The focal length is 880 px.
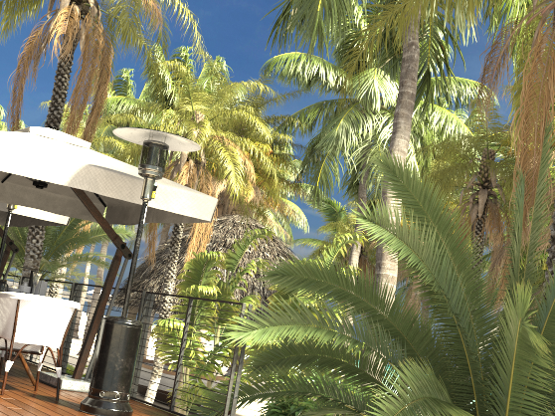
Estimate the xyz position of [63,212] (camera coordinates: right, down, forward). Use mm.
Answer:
(-2298, 48, 9411)

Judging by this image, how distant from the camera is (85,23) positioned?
71.5 ft

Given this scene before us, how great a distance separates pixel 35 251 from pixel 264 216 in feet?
54.8

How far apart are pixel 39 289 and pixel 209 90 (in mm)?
35326

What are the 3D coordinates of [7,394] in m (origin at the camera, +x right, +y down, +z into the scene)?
(-2.09, 1.44, 6.80)

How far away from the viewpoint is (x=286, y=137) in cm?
3364

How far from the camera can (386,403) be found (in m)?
5.61

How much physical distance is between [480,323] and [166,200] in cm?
293

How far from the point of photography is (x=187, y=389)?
1512 cm

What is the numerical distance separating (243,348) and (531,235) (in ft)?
8.69

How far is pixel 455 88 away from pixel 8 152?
90.1ft

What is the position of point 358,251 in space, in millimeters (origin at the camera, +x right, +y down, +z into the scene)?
(2931, 1564, 32016)

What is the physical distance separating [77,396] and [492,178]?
17.5 m

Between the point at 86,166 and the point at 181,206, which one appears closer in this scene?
the point at 86,166

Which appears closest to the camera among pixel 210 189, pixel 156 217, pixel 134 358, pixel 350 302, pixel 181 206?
pixel 134 358

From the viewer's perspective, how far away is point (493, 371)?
711 centimetres

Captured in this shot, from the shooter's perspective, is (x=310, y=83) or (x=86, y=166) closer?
(x=86, y=166)

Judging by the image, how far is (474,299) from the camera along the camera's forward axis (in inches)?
306

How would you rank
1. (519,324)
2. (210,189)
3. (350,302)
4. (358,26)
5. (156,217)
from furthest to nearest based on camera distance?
(358,26), (210,189), (156,217), (350,302), (519,324)

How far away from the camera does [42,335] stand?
6898 millimetres

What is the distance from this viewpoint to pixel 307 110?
108 ft

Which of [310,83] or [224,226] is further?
[310,83]

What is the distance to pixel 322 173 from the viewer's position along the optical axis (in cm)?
3167
